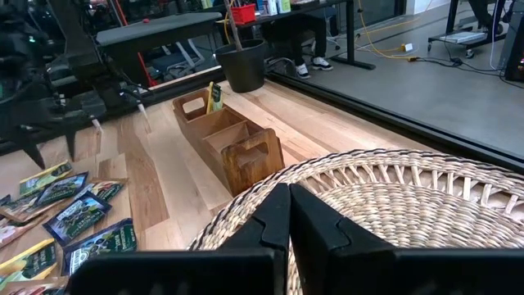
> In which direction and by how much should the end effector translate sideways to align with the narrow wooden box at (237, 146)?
4.6 centimetres left
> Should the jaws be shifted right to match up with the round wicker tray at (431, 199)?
yes
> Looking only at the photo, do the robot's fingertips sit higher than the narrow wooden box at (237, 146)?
no
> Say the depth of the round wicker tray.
about 25.9 centimetres
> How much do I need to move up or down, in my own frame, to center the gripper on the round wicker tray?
8.3 centimetres down
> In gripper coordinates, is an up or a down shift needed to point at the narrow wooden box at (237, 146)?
down
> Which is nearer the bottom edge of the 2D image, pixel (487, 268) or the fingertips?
pixel (487, 268)
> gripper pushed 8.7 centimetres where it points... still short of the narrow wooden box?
yes
